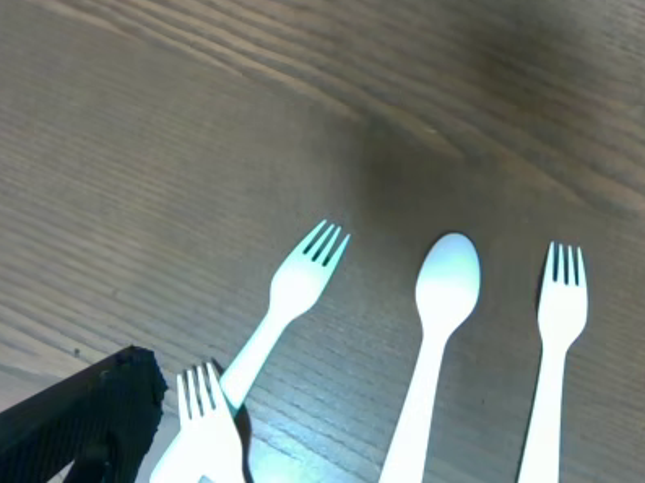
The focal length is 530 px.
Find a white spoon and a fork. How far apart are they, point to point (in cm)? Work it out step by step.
White spoon: at (450, 272), depth ~ 28.3 cm
Fork: at (309, 264), depth ~ 27.8 cm
Offset in the image plane ~ 7.5 cm
Depth offset = 28.3 - 27.8 = 0.5 cm
Straight-line distance = sqrt(offset in the image plane**2 + depth offset**2) = sqrt(7.5**2 + 0.5**2) = 7.5 cm
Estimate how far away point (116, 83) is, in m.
0.307
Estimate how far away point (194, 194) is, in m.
0.295
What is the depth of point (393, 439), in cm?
27.2
